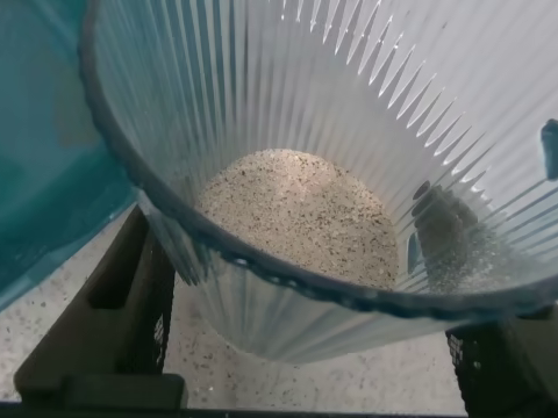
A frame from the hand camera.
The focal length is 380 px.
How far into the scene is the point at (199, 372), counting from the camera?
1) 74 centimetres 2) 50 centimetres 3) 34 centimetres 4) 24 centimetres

4

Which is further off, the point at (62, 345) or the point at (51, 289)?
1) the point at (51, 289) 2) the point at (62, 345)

1

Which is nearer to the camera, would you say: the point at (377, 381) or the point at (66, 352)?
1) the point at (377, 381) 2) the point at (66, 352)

2

